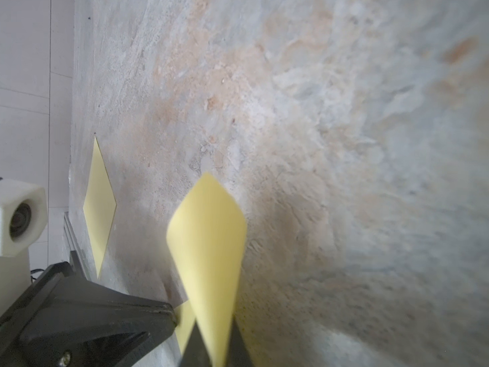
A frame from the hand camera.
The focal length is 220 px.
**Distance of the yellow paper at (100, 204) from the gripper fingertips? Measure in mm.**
285 millimeters

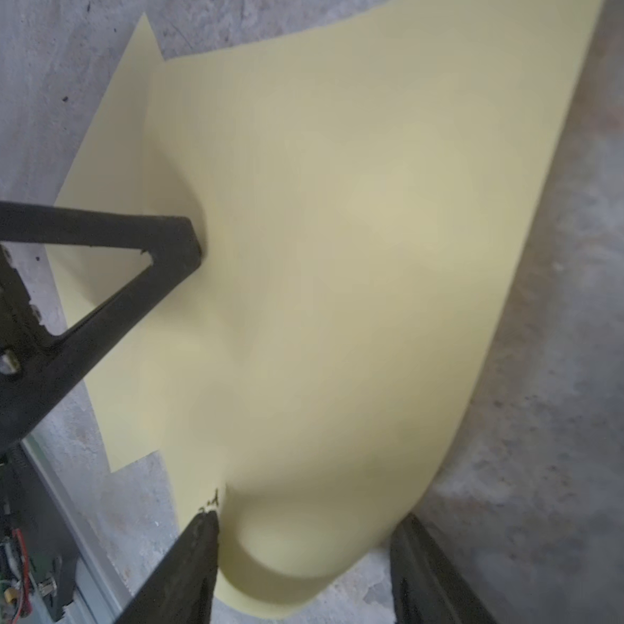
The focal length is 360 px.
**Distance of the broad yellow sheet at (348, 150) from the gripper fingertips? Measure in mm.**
91 millimeters

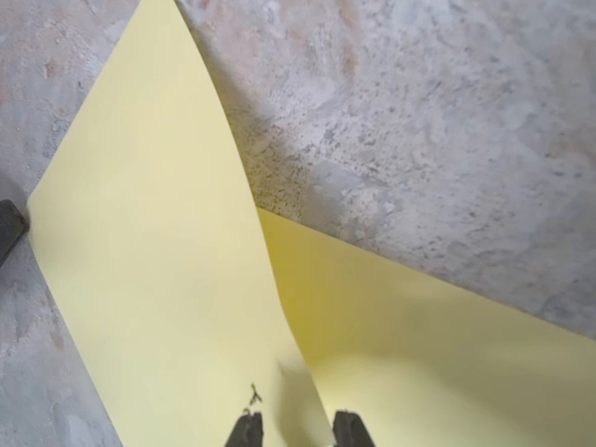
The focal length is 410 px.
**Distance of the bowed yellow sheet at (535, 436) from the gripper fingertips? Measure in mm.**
57 millimeters

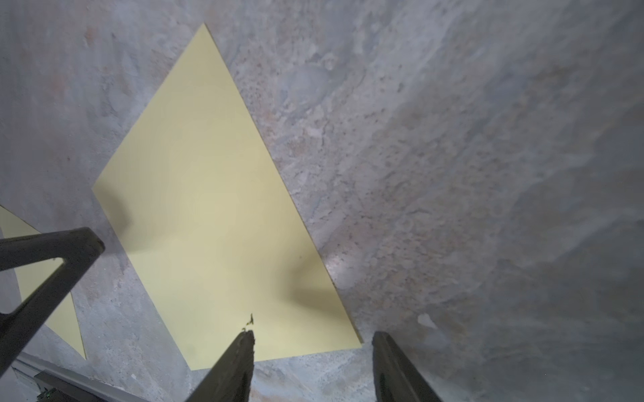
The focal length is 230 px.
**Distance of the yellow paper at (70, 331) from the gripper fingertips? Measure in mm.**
341 millimeters

